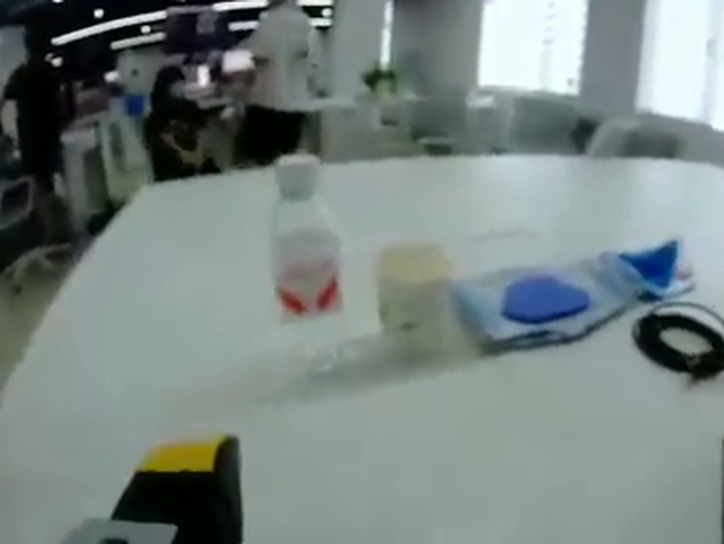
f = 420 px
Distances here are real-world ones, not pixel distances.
Q1. What's the distance between point (699, 361) and point (474, 149)?
A1. Approximately 2.71 m.

Q2. What's the distance between point (668, 108) and point (380, 126)?
A2. Approximately 2.14 m.

Q3. What's the distance between point (638, 165) and point (631, 4)?
A3. Approximately 1.96 m.

Q4. What's the range from the camera to point (380, 126)?
A4. Approximately 3.13 m.

Q5. How far is point (638, 165) from me, looking through this camera?
A5. Approximately 1.23 m.

Q6. Need to know the nearer one: point (631, 4) or point (251, 212).
A6. Point (251, 212).

Q7. Find the distance between point (699, 361) and the camera.
A7. Approximately 0.28 m.

